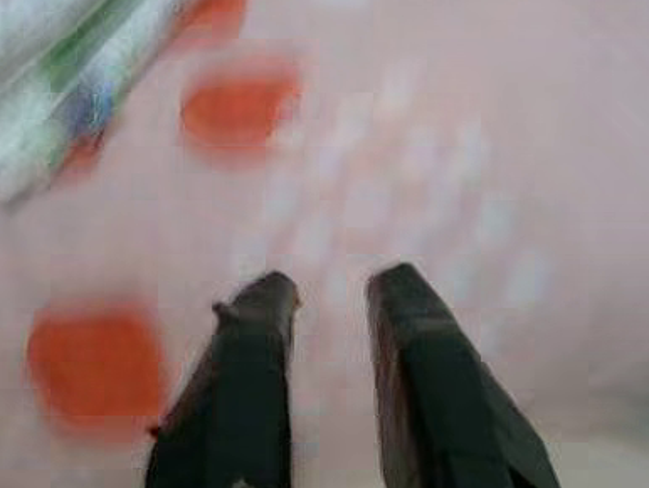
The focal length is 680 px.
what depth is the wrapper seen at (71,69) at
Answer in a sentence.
Along the camera's viewing axis, the wrapper seen at (71,69) is 11.0 inches out.
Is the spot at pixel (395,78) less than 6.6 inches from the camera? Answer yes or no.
No.
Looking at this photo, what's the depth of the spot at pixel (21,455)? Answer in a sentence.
Along the camera's viewing axis, the spot at pixel (21,455) is 11.2 inches out.
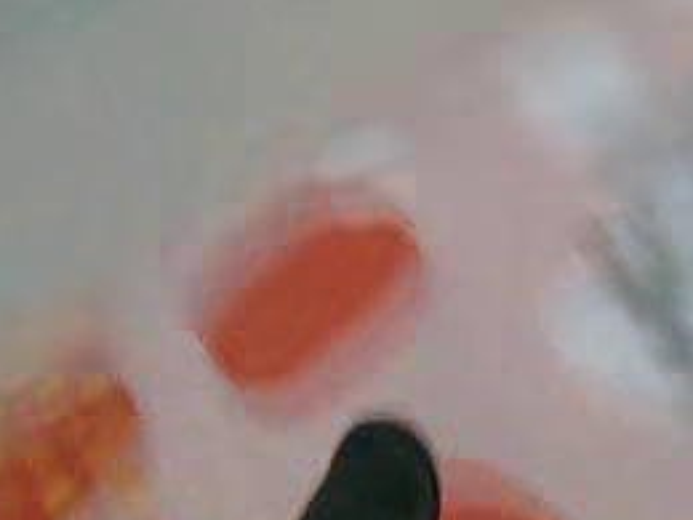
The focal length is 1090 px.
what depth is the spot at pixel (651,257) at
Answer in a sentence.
Along the camera's viewing axis, the spot at pixel (651,257) is 10.9 inches out.
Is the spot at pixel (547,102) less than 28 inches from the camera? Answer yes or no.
Yes.
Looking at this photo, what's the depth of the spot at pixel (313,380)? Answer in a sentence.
Along the camera's viewing axis, the spot at pixel (313,380) is 11.2 inches out.
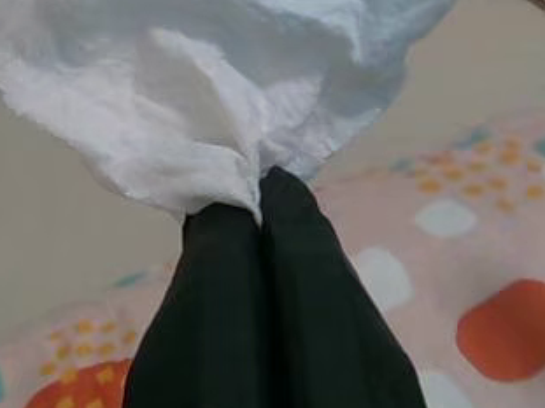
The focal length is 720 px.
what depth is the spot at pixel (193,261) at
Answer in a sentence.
Along the camera's viewing axis, the spot at pixel (193,261) is 3.3 inches out.
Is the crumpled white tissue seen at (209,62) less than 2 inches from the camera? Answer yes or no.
No.
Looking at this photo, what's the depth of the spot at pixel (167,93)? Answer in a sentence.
Along the camera's viewing axis, the spot at pixel (167,93) is 4.5 inches out.
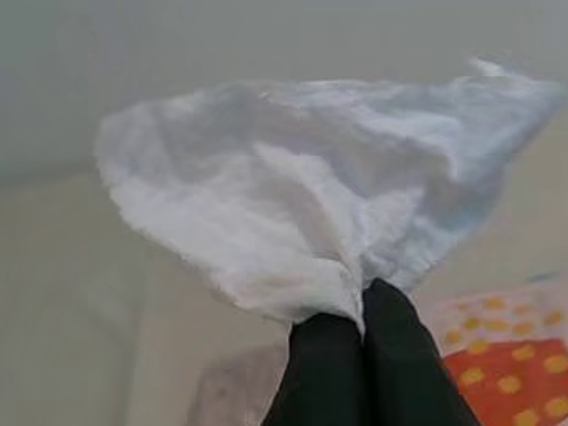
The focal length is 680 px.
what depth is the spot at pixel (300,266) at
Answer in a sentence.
Along the camera's viewing axis, the spot at pixel (300,266) is 4.3 inches out.
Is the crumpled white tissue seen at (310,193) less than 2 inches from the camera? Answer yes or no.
No.
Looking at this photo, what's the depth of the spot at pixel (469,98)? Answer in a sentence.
Along the camera's viewing axis, the spot at pixel (469,98) is 4.8 inches out.
